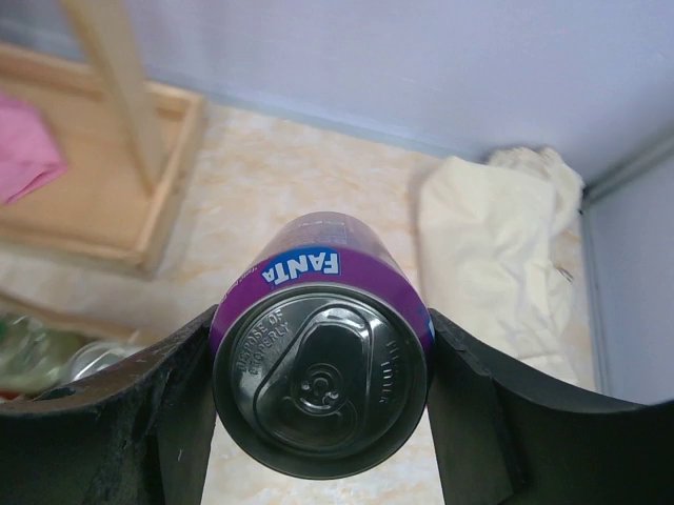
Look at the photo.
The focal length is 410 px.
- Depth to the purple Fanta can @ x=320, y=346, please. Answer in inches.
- 4.0 inches
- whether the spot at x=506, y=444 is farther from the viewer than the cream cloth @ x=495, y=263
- no
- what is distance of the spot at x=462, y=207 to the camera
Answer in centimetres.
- 53.5 centimetres
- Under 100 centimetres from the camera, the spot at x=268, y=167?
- yes
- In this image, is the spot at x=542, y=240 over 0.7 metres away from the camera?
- no
